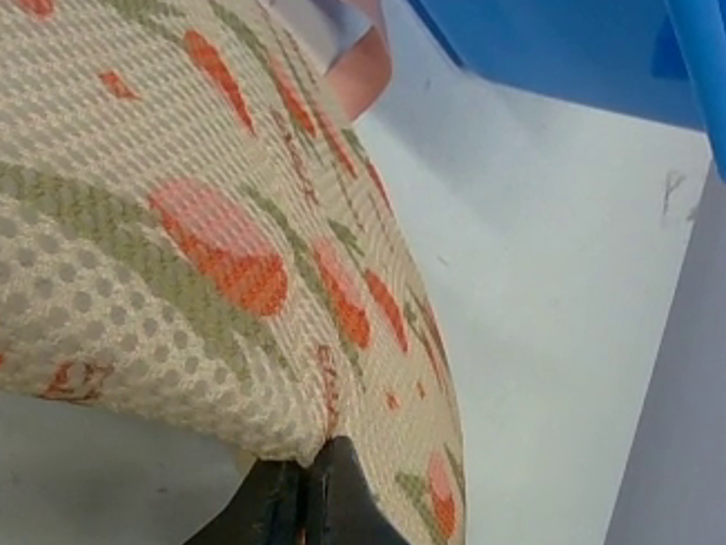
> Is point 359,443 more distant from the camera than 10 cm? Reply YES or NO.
YES.
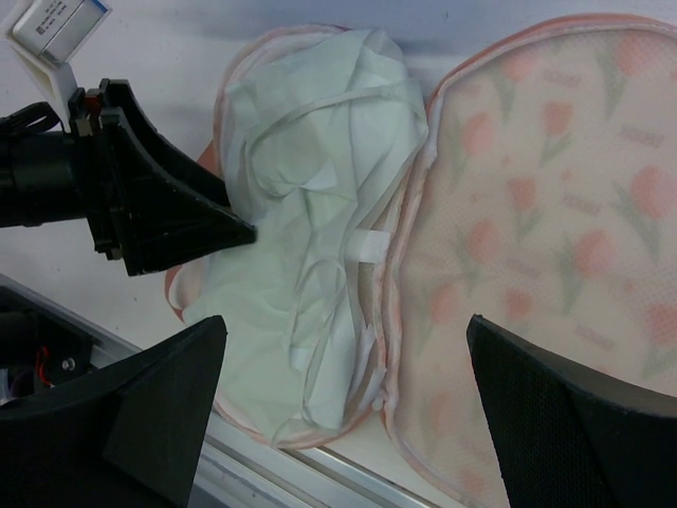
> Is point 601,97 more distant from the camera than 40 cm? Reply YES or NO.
NO.
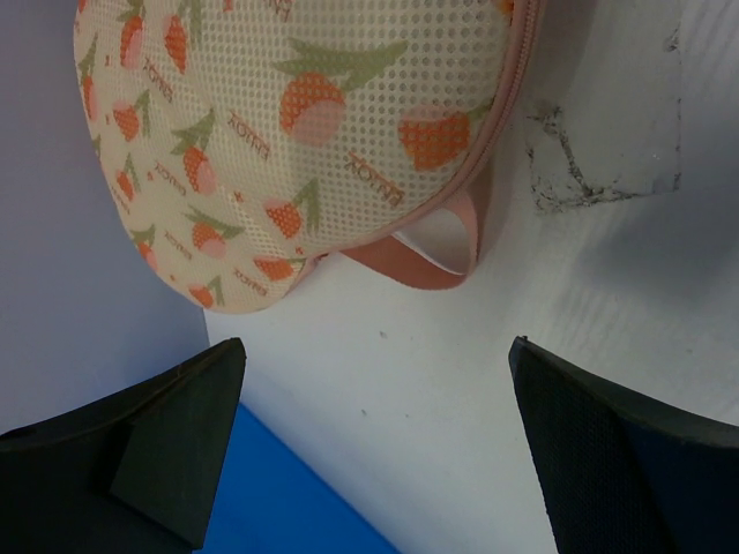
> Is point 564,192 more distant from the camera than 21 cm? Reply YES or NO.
NO.
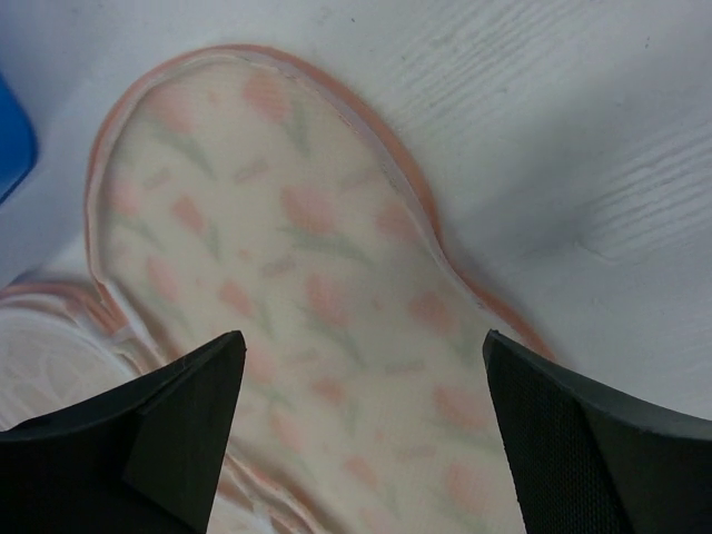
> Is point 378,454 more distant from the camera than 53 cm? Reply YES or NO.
NO.
